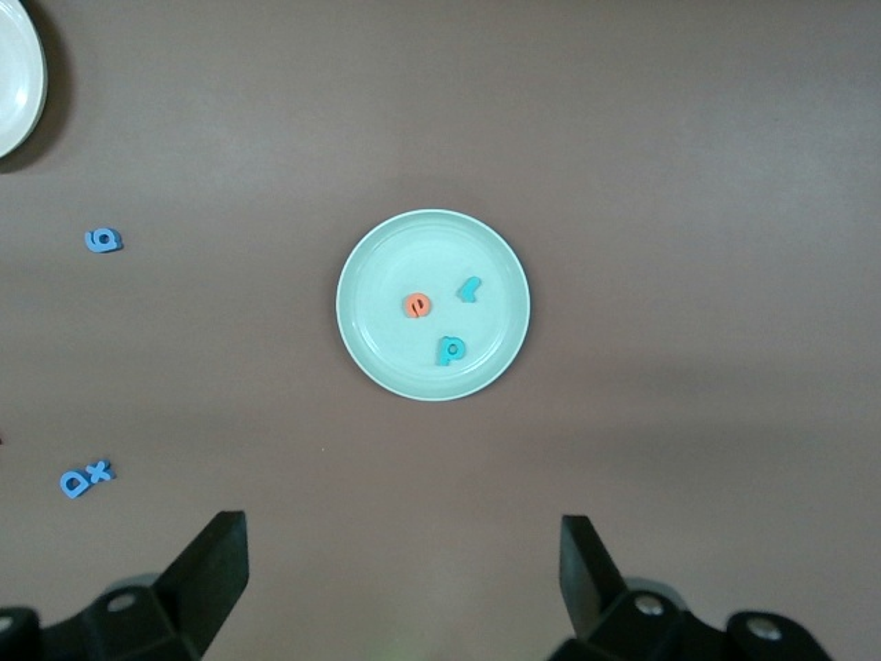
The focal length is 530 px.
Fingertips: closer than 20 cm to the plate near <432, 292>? No.
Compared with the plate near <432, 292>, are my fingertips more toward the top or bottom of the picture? Bottom.
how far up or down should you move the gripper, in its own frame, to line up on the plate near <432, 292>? 5.5 cm up.
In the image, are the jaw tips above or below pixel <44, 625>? Above.
